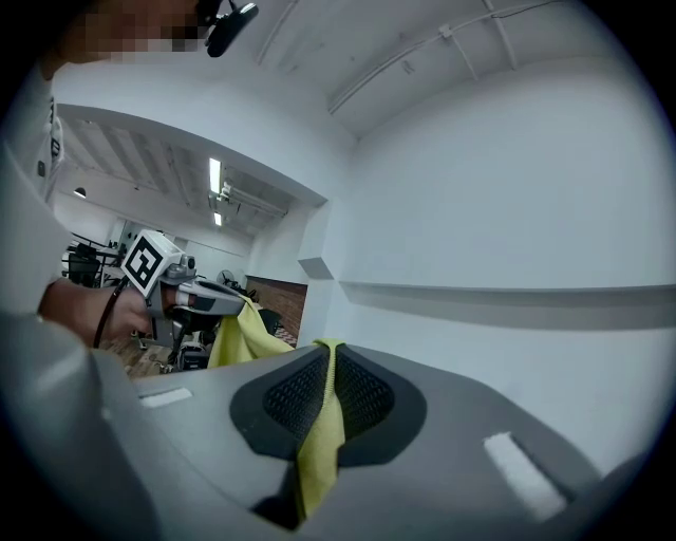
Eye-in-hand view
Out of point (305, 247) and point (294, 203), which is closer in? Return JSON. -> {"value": "point (305, 247)"}
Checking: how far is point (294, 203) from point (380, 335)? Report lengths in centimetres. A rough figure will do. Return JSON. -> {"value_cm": 284}
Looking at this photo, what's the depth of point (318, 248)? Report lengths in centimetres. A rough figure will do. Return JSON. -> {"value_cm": 119}
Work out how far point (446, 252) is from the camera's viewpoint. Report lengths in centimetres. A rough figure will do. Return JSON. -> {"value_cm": 64}
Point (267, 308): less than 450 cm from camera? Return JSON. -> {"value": true}
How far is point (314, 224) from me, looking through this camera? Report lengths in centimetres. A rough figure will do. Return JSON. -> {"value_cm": 138}
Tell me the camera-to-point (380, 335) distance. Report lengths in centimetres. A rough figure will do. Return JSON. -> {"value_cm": 97}
